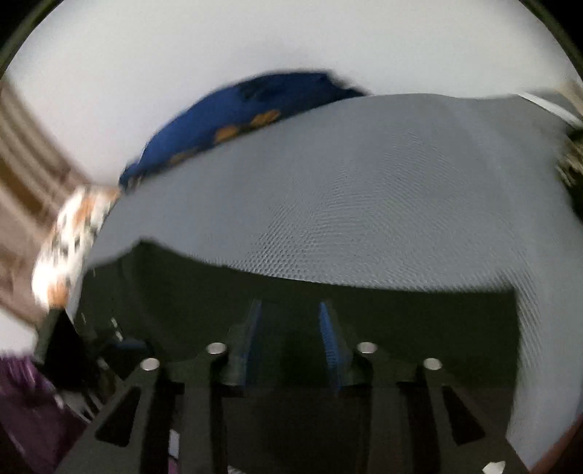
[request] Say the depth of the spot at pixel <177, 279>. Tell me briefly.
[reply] Approximately 10.1 inches.
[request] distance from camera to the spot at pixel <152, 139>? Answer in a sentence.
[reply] The depth is 19.9 inches.
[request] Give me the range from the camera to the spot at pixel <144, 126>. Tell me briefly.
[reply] 21.9 inches or so.
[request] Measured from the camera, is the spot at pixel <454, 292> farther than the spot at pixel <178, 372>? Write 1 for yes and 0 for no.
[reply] 1
